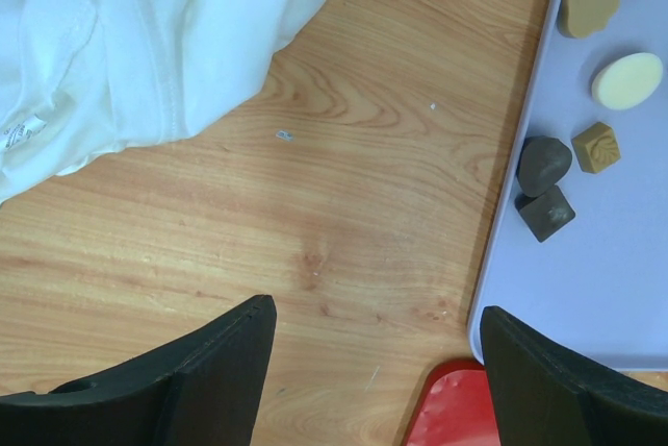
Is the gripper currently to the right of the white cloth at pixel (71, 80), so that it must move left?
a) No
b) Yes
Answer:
b) Yes
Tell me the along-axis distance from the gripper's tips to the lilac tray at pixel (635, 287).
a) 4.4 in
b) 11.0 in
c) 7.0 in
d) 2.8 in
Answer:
a) 4.4 in
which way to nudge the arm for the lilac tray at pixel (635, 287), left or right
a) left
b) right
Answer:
b) right
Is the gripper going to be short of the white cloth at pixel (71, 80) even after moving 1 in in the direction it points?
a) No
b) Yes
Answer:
b) Yes
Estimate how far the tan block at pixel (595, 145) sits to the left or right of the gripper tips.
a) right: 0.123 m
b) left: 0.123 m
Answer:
a) right: 0.123 m
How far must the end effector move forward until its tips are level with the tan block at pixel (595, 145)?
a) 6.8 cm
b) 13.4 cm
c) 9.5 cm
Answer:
b) 13.4 cm
